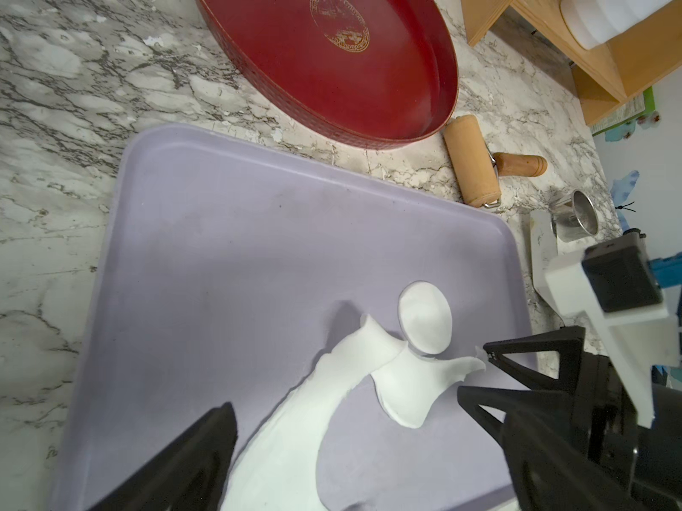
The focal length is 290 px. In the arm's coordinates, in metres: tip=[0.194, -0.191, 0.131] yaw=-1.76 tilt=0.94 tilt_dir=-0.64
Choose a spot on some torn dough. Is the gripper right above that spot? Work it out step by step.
Torn dough: at (271, 481)
Where the gripper would land: (276, 396)
Error right in the image ≈ 0.001 m
Error up in the image ≈ -0.047 m
Image right, in the arm's axes = (cos(yaw), sin(yaw)) = (cos(-1.76), sin(-1.76)) = (-0.188, -0.982)
Image up, in the arm's axes = (-sin(yaw), cos(yaw)) = (0.982, -0.188)
Move = error right · image right + error up · image up = 0.001 · (-0.188, -0.982) + (-0.047) · (0.982, -0.188) = (-0.046, 0.008) m
Goal = tip + move = (0.194, -0.191) + (-0.046, 0.008) = (0.148, -0.183) m
Distance to move = √((-0.046)² + 0.008²) = 0.047 m
Lined up (within 0.02 m)? 0.047 ≥ 0.02, so no
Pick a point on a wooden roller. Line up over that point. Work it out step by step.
Wooden roller: at (472, 164)
Where the gripper would land: (276, 396)
Error right in the image ≈ 0.187 m
Error up in the image ≈ 0.220 m
Image right, in the arm's axes = (cos(yaw), sin(yaw)) = (cos(-1.76), sin(-1.76)) = (-0.188, -0.982)
Image up, in the arm's axes = (-sin(yaw), cos(yaw)) = (0.982, -0.188)
Move = error right · image right + error up · image up = 0.187 · (-0.188, -0.982) + 0.220 · (0.982, -0.188) = (0.181, -0.225) m
Goal = tip + move = (0.194, -0.191) + (0.181, -0.225) = (0.375, -0.416) m
Distance to move = √(0.181² + (-0.225)²) = 0.289 m
Lined up before moving (within 0.02 m)? 0.289 ≥ 0.02, so no
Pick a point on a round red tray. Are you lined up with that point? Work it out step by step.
Round red tray: at (353, 64)
Where the gripper would land: (276, 396)
Error right in the image ≈ 0.047 m
Error up in the image ≈ 0.304 m
Image right, in the arm's axes = (cos(yaw), sin(yaw)) = (cos(-1.76), sin(-1.76)) = (-0.188, -0.982)
Image up, in the arm's axes = (-sin(yaw), cos(yaw)) = (0.982, -0.188)
Move = error right · image right + error up · image up = 0.047 · (-0.188, -0.982) + 0.304 · (0.982, -0.188) = (0.290, -0.103) m
Goal = tip + move = (0.194, -0.191) + (0.290, -0.103) = (0.484, -0.294) m
Distance to move = √(0.290² + (-0.103)²) = 0.308 m
Lined up (within 0.02 m)? 0.308 ≥ 0.02, so no
